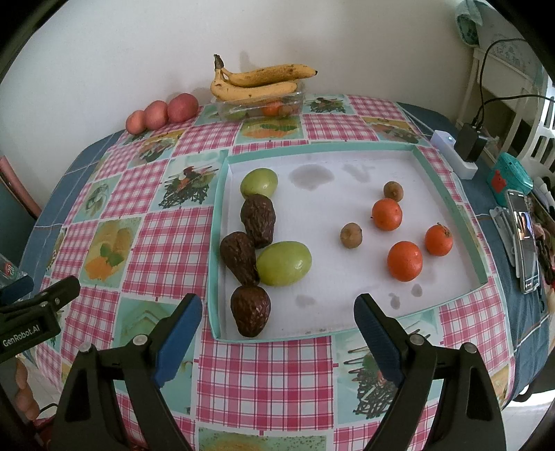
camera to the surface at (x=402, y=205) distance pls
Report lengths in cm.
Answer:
approximately 23.8 cm
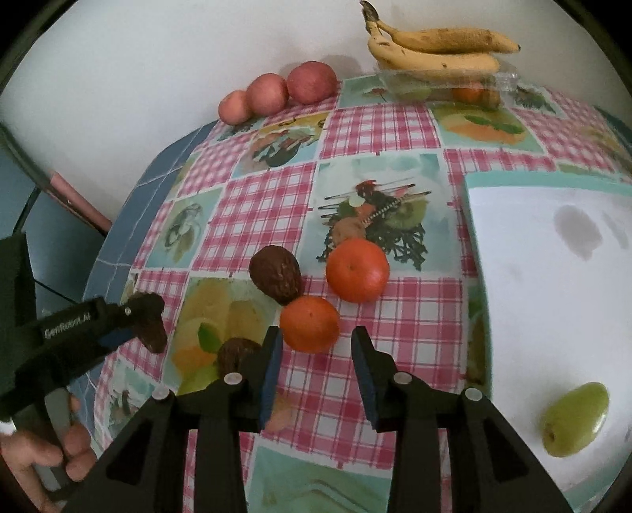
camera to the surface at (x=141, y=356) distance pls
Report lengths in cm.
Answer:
approximately 21.5 cm
